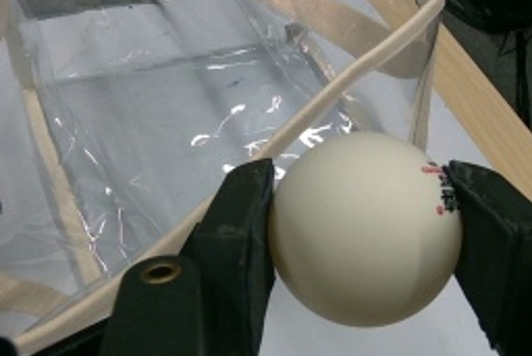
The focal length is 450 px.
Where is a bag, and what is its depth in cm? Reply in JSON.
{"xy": [138, 73], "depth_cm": 38.0}
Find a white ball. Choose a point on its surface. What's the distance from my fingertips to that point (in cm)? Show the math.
Where the fingertips would meet: at (359, 196), depth ≈ 11.2 cm
White ball: at (364, 227), depth ≈ 8.1 cm
Ahead = object depth - fingertip depth = 8.1 - 11.2 = -3.1 cm
Right of the fingertips ≈ -0.1 cm
Down from the fingertips ≈ 0.4 cm
Total distance = sqrt(ahead^2 + right^2 + down^2) = sqrt((-3.1)^2 + (-0.1)^2 + 0.4^2) = 3.1 cm
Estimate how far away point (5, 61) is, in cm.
35.3
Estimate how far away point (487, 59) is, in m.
1.530
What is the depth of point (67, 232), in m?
0.303
